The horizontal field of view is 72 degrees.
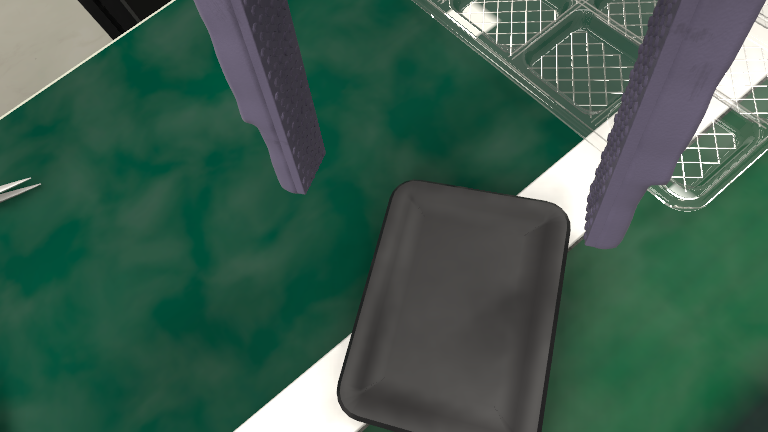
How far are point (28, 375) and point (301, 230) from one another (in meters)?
0.169

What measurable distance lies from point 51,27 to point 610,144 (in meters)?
1.768

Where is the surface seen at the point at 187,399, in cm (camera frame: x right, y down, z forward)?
(-10.1, 9.4, 27.0)

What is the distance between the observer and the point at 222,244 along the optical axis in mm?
302

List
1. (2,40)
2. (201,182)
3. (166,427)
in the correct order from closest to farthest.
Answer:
(166,427)
(201,182)
(2,40)

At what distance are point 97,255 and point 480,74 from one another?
25.4 centimetres

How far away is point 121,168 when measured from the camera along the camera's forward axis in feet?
1.098

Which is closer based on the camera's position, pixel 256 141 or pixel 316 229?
pixel 316 229

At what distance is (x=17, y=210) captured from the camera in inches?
13.15

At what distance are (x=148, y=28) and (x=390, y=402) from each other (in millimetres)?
317

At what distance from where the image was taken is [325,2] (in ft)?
1.195

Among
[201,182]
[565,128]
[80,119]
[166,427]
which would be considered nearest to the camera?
[166,427]

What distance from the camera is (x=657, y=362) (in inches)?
9.65

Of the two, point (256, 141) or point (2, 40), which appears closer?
point (256, 141)

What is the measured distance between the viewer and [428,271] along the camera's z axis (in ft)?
0.810

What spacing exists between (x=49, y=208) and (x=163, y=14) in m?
0.160

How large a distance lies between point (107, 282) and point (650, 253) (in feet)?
0.975

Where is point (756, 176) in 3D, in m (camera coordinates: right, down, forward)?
(0.193, -0.020, 0.272)

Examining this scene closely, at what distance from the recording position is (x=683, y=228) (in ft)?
0.877

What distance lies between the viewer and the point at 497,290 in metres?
0.238

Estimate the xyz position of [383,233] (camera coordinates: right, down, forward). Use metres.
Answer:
(0.000, 0.009, 0.256)

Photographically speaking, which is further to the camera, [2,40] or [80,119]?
[2,40]

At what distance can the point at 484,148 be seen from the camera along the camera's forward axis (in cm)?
30.1
